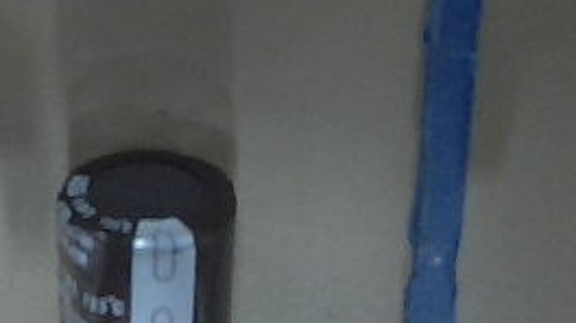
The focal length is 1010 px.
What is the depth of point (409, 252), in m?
0.181
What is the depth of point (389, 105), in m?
0.171
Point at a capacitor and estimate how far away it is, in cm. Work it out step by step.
Position in the image: (145, 217)
Opposite edges: (62, 321), (228, 321)
Apparent span = 228 - 62 = 166 px
True span ≈ 2.7 cm
Depth = focal length × true span / apparent span = 1010 × 2.7 / 166 = 16.4 cm
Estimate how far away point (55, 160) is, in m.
0.180
